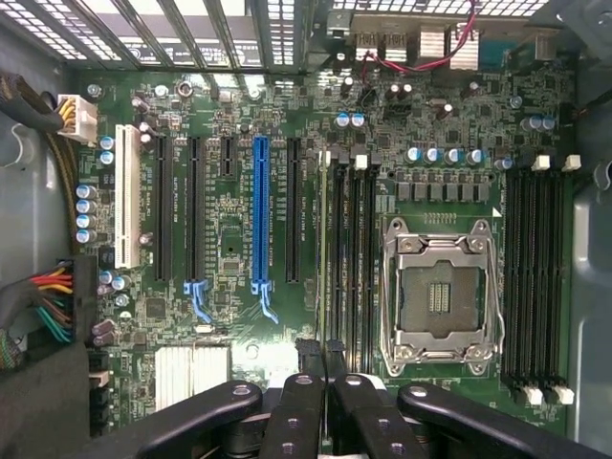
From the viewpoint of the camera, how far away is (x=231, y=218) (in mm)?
240

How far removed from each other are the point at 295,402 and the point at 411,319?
6.47 inches

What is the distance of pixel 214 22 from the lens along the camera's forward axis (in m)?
0.18

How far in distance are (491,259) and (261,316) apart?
15.3cm

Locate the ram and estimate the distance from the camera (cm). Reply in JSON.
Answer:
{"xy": [322, 249], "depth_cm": 23.5}

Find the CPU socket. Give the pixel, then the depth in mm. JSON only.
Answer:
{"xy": [438, 292], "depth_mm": 243}

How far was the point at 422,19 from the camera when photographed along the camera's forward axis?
0.21 metres

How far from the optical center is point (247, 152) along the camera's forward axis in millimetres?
239

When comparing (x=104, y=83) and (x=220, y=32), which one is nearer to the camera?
(x=220, y=32)

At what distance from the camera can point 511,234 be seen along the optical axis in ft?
0.80

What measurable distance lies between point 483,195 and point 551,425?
163mm

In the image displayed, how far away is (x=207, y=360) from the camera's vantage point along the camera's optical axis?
0.23 metres

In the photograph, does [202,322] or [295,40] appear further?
[202,322]

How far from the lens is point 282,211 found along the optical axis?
0.24m

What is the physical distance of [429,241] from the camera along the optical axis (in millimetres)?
241

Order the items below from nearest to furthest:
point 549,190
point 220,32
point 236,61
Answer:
point 220,32 → point 236,61 → point 549,190

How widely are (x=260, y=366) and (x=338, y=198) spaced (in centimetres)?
11.9

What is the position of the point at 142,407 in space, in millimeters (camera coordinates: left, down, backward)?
(105, 112, -240)

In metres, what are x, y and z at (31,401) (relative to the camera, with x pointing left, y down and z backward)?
(0.124, 0.076, -0.169)
